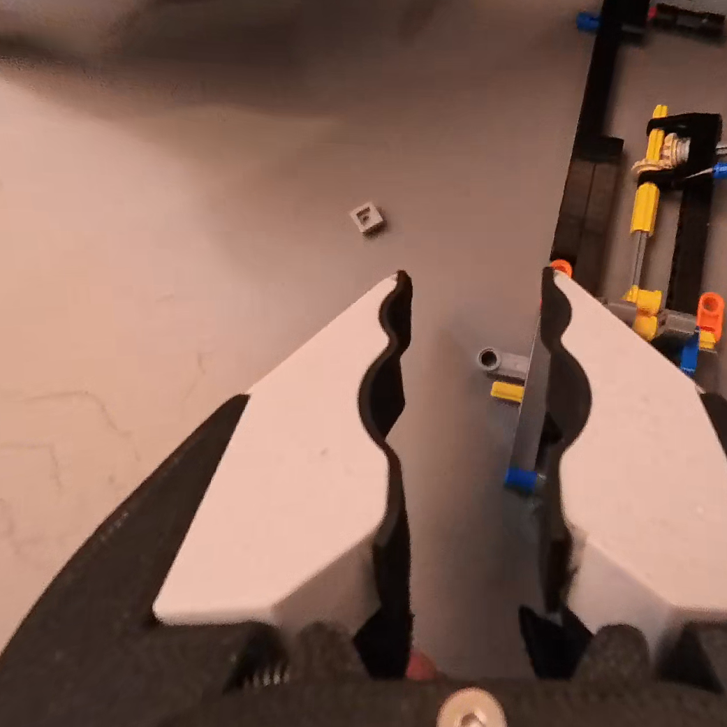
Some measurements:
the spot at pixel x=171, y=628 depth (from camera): 68 mm
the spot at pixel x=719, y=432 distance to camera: 76 mm
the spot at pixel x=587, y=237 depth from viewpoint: 165 mm
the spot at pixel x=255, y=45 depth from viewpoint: 199 mm
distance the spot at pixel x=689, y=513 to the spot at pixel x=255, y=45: 200 mm
